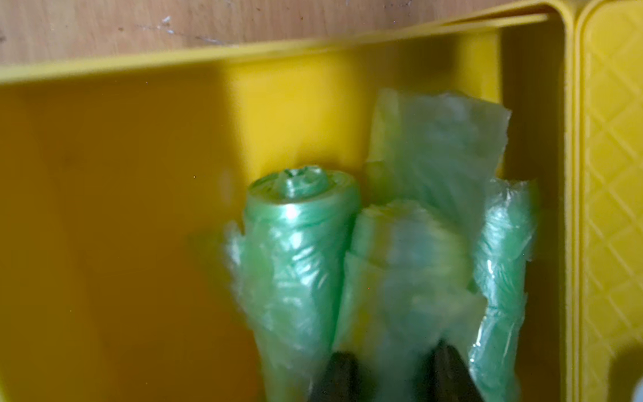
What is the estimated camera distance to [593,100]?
0.276 ft

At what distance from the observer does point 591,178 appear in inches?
3.54

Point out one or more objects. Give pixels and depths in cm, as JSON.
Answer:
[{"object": "green roll", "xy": [397, 263], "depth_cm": 9.2}]

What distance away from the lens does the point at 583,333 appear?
105mm

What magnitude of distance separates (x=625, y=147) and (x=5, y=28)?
209mm

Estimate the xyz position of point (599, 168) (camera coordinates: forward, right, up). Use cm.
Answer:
(8.7, 7.1, 0.8)

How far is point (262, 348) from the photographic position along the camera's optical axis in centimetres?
11.9

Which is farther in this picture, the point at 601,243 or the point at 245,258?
the point at 245,258

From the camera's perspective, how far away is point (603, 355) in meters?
0.101

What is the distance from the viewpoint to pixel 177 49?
18.3 cm

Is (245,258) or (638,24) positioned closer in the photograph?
(638,24)

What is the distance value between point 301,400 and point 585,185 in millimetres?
94

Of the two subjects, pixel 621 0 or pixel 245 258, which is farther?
pixel 245 258

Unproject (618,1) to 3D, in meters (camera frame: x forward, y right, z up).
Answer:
(0.074, 0.068, 0.042)

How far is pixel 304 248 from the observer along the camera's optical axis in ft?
0.355

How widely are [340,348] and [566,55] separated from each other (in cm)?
8.8

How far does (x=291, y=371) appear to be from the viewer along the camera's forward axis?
0.114 meters
